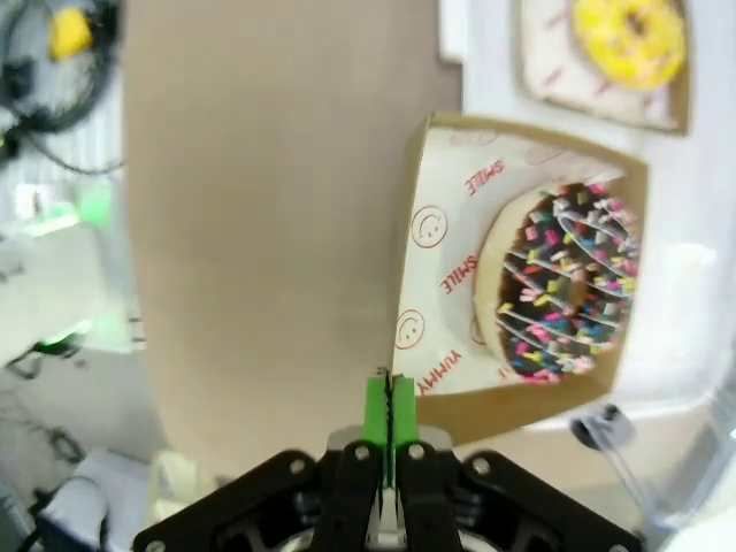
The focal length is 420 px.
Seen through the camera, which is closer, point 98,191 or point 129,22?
point 129,22

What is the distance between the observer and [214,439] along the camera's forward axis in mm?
379

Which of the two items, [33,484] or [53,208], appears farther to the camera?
[33,484]

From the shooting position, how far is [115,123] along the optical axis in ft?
1.37

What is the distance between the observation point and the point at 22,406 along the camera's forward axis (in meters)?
1.53

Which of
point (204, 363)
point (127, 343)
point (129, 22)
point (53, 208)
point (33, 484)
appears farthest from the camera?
point (33, 484)

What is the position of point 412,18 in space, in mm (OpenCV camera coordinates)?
(30, -187, 250)

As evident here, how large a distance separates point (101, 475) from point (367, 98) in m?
1.88

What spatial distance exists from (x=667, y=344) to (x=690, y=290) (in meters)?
0.06

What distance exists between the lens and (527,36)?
23.8cm

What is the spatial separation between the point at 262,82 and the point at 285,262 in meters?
0.14

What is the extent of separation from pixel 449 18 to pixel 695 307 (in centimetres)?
32.4

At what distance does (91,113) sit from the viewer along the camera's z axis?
408 mm

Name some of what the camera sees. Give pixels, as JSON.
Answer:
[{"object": "brown cardboard box", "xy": [449, 254]}]

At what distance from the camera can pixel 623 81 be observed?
0.758 ft

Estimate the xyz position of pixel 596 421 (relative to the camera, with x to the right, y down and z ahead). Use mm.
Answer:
(188, 112, 298)

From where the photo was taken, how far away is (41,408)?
1.51 meters

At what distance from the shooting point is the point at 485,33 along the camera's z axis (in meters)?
0.24
